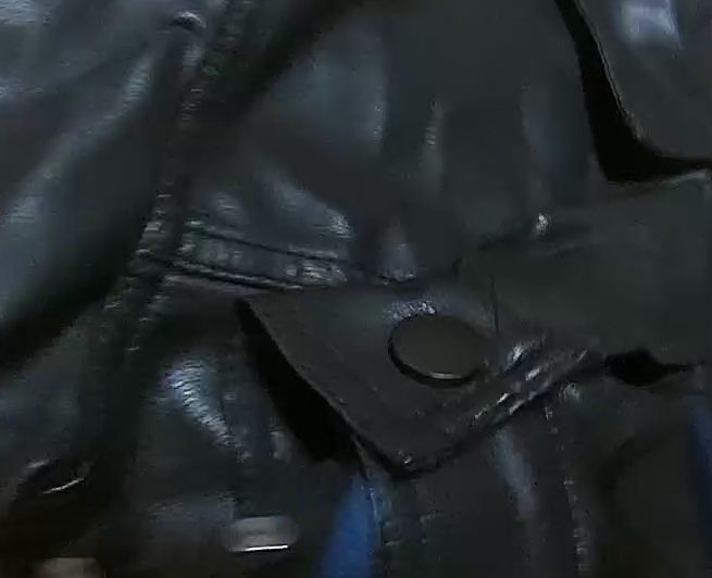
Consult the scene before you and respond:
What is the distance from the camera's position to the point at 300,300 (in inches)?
5.03

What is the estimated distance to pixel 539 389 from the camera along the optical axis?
0.382 feet

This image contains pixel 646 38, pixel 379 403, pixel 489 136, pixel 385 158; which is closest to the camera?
pixel 379 403

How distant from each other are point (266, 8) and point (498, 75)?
83 millimetres

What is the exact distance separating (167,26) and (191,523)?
3.81 inches

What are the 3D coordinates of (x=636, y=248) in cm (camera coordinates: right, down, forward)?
(6.7, -1.0, 15.2)

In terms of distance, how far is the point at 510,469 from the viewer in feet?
0.356

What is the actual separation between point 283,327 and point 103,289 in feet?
0.112

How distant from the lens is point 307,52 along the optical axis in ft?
0.509

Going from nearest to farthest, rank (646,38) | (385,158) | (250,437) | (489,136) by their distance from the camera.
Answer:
(250,437) → (385,158) → (489,136) → (646,38)

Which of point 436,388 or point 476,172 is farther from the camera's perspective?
point 476,172

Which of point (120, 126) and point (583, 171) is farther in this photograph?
point (583, 171)

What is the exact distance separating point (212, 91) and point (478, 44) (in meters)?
0.096

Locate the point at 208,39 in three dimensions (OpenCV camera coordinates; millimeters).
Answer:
(-34, -51, 135)

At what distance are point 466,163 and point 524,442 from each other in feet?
0.293

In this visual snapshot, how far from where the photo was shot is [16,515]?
93 millimetres

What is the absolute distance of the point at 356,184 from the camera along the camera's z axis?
155 millimetres

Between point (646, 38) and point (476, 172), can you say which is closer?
point (476, 172)

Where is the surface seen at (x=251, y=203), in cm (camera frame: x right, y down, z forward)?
(-2.2, -1.7, 14.0)

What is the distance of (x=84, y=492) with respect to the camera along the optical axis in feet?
0.346

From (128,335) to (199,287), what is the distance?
0.058ft

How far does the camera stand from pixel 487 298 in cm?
12.9

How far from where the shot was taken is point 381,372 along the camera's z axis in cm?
11.2
